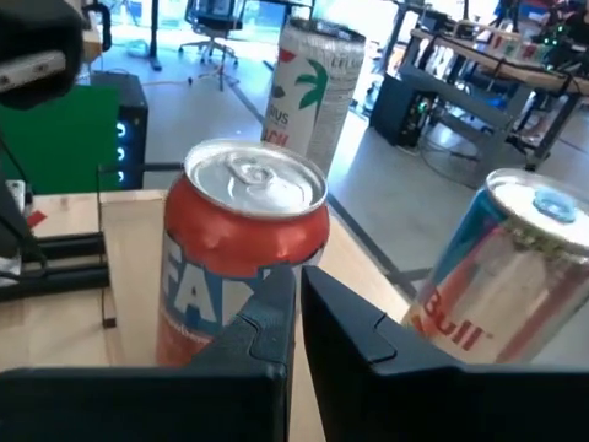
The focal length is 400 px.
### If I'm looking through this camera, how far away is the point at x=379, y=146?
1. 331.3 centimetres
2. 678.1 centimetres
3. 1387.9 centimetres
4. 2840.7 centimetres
1

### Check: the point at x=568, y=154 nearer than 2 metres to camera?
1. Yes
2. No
2

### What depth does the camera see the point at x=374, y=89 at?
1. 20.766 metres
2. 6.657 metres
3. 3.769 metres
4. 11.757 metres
3

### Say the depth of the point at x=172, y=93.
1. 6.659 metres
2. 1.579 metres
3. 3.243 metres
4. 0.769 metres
3

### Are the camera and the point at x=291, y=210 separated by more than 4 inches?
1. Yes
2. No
1

